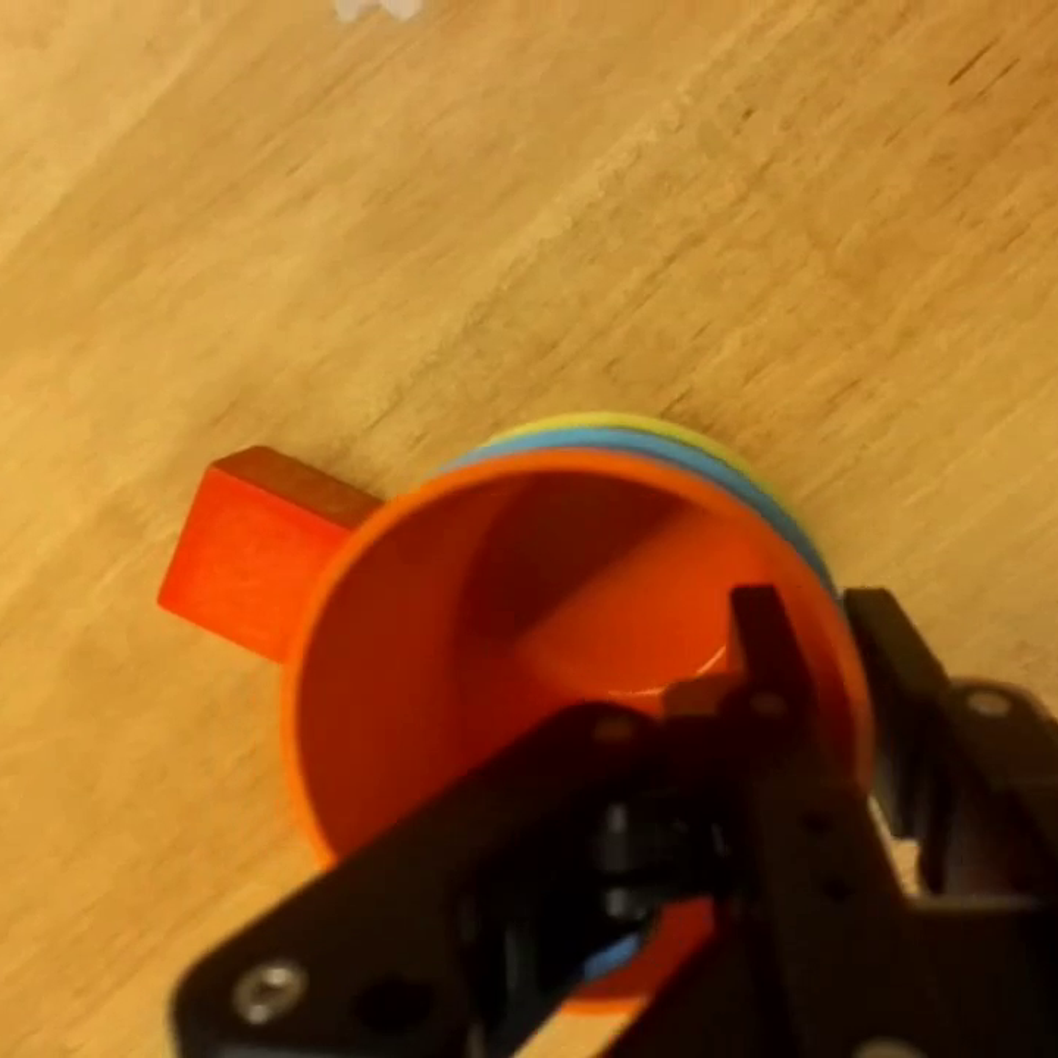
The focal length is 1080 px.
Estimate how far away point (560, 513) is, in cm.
21.7
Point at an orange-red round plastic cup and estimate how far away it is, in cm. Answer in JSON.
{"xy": [520, 597], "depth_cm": 22.5}
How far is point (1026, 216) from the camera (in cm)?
23.6
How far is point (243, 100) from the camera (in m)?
0.245
